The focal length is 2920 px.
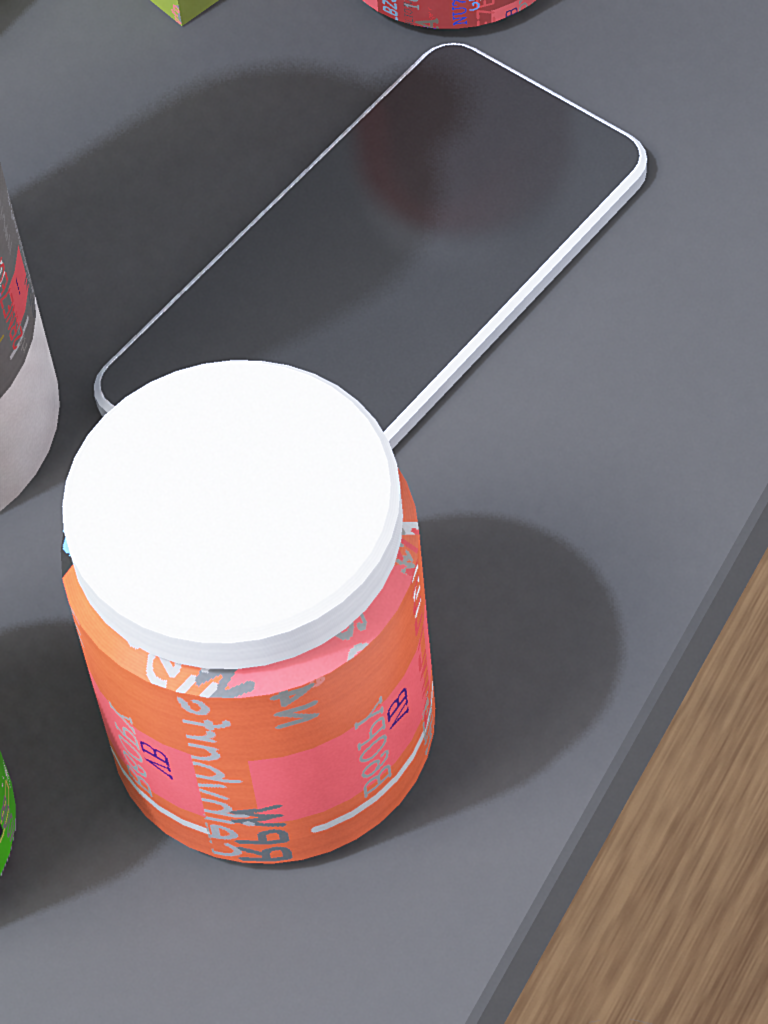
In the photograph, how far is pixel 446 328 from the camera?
2.555 feet

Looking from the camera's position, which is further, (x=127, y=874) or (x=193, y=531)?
(x=127, y=874)

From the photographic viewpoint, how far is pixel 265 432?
64.4cm

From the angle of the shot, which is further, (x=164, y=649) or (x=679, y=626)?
(x=679, y=626)

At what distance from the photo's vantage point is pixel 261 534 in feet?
2.065

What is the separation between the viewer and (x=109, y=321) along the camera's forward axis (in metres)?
0.797

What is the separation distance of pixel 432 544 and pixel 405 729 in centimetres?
8.1

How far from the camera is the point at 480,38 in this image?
84.6 cm

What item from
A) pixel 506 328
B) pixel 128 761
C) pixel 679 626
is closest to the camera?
pixel 128 761

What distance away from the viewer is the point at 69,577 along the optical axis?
0.648 m

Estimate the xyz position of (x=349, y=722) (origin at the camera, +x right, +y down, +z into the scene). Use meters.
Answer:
(-0.008, 0.047, 0.655)

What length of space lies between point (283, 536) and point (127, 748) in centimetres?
7.9

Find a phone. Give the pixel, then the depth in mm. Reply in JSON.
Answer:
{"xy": [402, 242], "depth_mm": 796}

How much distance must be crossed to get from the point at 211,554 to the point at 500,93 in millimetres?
243

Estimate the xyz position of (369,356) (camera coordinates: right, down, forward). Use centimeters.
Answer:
(-0.4, -4.1, 77.5)

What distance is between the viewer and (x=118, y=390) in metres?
0.774

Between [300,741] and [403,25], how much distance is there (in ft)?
0.913

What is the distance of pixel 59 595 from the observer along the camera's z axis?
2.460ft
